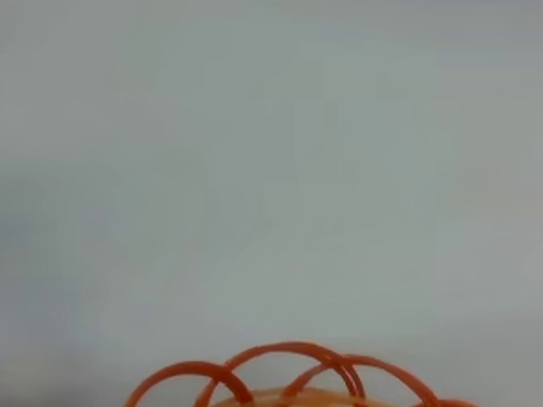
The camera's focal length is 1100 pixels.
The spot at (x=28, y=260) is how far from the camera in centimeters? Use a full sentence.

The spot at (x=28, y=260) has a depth from the camera of 40.8 centimetres.

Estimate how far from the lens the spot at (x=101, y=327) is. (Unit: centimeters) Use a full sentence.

Measured from the camera, the spot at (x=101, y=327) is 38.1 centimetres away.

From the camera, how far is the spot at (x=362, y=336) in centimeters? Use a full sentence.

The camera is separated from the spot at (x=362, y=336) by 37.9 centimetres.

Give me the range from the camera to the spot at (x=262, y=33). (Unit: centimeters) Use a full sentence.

The distance between the lens and the spot at (x=262, y=33) is 54.0 centimetres.

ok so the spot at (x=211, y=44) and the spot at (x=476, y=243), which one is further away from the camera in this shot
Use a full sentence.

In this photo, of the spot at (x=211, y=44) and the spot at (x=476, y=243), the more distant one is the spot at (x=211, y=44).

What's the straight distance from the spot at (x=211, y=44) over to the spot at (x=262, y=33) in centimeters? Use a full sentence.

In the real scene, the spot at (x=211, y=44) and the spot at (x=262, y=33) are separated by 2.7 centimetres, point to point.

